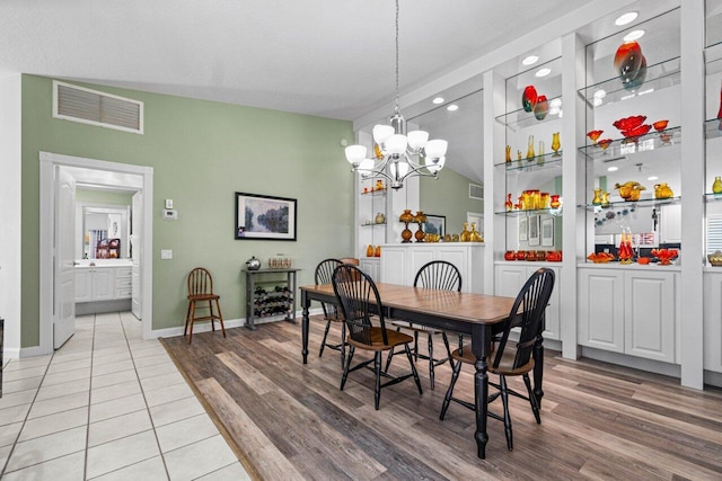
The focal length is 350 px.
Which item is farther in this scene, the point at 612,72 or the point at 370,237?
the point at 370,237

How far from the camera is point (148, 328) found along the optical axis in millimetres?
4293

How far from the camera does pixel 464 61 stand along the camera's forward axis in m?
4.00

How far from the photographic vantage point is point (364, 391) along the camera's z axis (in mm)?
2680

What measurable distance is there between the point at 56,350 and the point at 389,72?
4.89m

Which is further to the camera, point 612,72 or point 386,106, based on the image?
point 386,106

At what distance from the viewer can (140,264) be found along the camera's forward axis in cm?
461

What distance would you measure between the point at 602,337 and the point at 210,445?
3241 millimetres

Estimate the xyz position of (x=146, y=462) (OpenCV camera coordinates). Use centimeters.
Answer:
(-113, 117, 185)

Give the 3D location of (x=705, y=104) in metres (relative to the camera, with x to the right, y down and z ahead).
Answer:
(2.60, -1.03, 2.65)

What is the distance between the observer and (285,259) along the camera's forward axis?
527 centimetres

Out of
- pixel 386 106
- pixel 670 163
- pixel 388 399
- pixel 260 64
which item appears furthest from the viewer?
pixel 386 106

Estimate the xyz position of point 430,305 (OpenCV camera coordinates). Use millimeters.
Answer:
(452, 426, 2291)

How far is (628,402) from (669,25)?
320cm

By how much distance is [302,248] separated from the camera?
5527 millimetres

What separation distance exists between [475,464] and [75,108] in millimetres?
5103

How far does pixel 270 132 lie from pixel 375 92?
1.66 meters

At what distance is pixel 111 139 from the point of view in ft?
13.6

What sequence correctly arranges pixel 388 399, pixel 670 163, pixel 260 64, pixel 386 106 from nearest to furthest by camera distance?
1. pixel 388 399
2. pixel 670 163
3. pixel 260 64
4. pixel 386 106

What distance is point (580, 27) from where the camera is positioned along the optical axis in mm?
3145

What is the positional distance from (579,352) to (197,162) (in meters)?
4.93

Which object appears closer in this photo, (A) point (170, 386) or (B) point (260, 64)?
(A) point (170, 386)

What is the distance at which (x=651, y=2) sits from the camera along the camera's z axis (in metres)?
2.83
